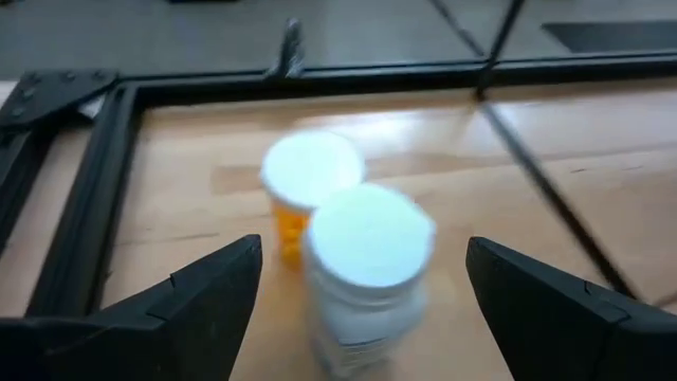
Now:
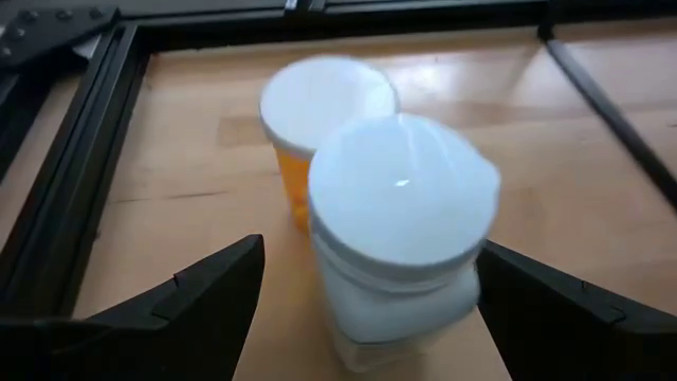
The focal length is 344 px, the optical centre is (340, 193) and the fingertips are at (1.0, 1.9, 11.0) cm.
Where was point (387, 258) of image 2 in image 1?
[363, 284]
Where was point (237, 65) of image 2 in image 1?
[224, 120]
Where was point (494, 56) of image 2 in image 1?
[440, 113]
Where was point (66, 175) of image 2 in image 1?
[82, 222]
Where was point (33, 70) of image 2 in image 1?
[40, 126]
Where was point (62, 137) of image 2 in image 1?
[77, 188]
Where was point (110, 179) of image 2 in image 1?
[118, 223]
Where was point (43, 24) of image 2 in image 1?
[49, 85]
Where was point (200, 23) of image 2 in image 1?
[192, 84]
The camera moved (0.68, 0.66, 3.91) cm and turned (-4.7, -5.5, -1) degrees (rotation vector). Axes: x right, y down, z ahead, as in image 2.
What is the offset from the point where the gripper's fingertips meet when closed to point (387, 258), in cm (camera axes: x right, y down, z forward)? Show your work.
Match in image 1: (363, 284)
Lens distortion: small
Corrected for the turn = (363, 284) rotated by (4.7, 5.5, 1) degrees = (394, 256)
Parallax in x = 394 − 387 = 7 px, too small to triangulate
Depth by eye ≈ 7.3 cm
Right of the camera = (x − centre x) × depth / focal length = (387 − 340) × 7.3 / 344 = 1.0 cm
Down from the camera = (y − centre y) × depth / focal length = (258 − 193) × 7.3 / 344 = 1.4 cm
From the fingertips = (right, down, depth) − fingertips = (1.0, 1.4, 7.3) − (1.0, 1.9, 11.0) = (0.0, -0.5, -3.7) cm
If I closed now, would that point be between the fingertips? maybe
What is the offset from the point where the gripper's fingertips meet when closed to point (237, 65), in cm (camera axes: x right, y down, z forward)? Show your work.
Match in image 1: (224, 120)
Lens distortion: small
Corrected for the turn = (224, 120) rotated by (4.7, 5.5, 1) degrees = (259, 91)
Parallax in y = 91 − 65 = 26 px
Pixels from centre = 91 − 193 = -102 px
Depth = (focal length × move down − pixels from centre × move ahead) / parallax = (344 × 0.66 − (-102) × 3.91) / 26 = (227.04 − (-398.82)) / 26 = 625.86 / 26 = 24.1 cm
Right of the camera ≈ -7.3 cm
Down from the camera ≈ -9.1 cm
From the fingertips = (right, down, depth) − fingertips = (-7.3, -9.1, 24.1) − (1.0, 1.9, 11.0) = (-8.3, -11.0, 13.1) cm
If I closed now, would that point be between the fingertips? no
